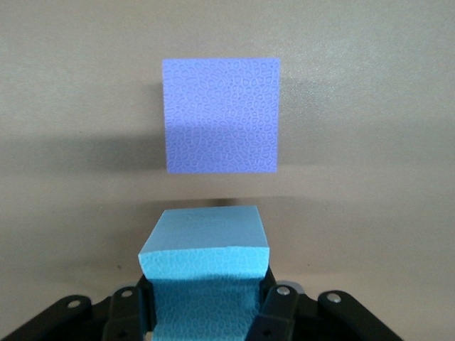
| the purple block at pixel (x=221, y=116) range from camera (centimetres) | 13 |
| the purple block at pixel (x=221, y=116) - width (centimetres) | 5 |
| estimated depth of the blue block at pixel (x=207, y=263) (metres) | 0.13 |
